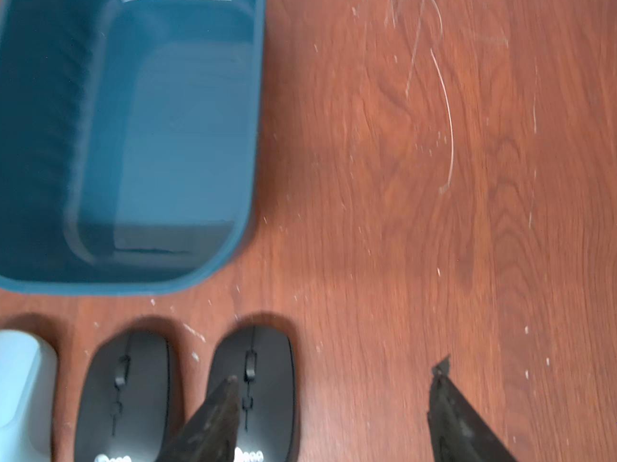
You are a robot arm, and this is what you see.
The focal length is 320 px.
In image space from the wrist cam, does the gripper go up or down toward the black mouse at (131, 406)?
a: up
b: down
b: down
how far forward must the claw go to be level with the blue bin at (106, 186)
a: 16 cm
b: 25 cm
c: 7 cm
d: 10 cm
a: 16 cm
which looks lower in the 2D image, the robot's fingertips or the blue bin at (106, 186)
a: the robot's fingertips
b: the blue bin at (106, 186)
a: the robot's fingertips
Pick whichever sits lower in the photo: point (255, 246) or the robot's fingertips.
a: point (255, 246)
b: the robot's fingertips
b: the robot's fingertips
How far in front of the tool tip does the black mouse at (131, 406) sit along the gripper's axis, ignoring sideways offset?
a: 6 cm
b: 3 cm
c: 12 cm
a: 6 cm
